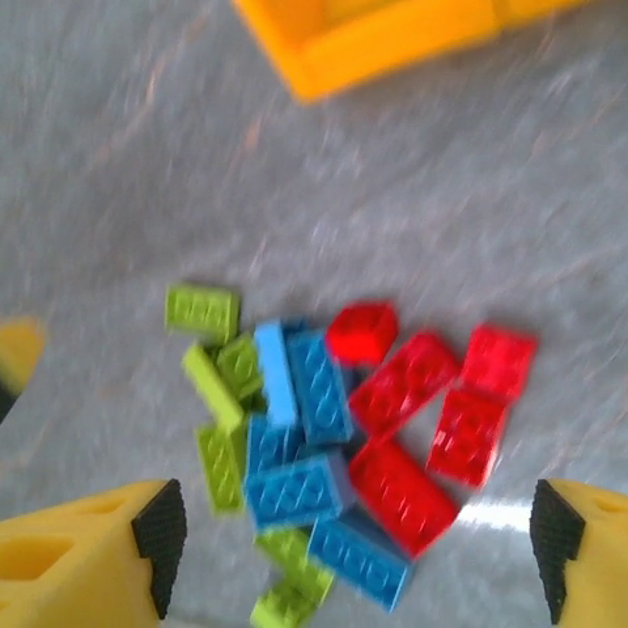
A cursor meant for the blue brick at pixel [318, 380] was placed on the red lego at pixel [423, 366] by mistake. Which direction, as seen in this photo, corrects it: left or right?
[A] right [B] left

[B] left

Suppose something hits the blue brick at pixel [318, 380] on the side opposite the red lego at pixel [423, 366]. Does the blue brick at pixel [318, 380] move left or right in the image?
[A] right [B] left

[A] right

